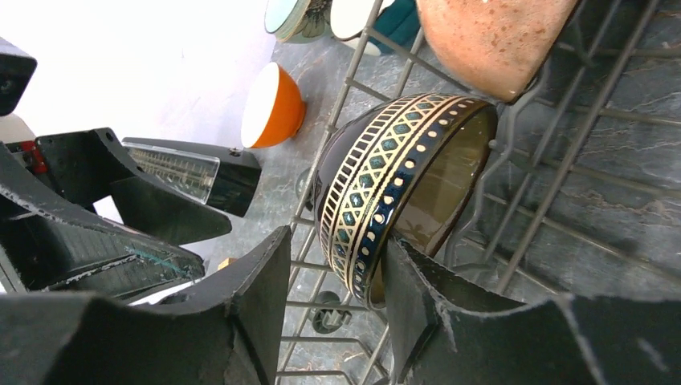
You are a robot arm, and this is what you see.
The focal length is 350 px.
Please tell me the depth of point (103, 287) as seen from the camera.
roughly 0.189 m
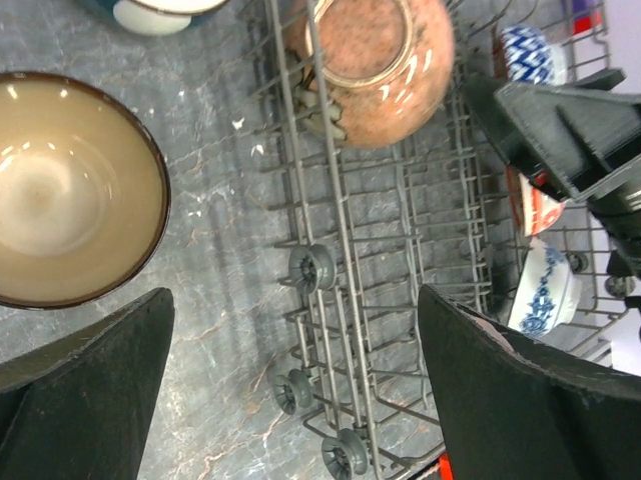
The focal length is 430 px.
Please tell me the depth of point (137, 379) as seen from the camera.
roughly 0.112 m
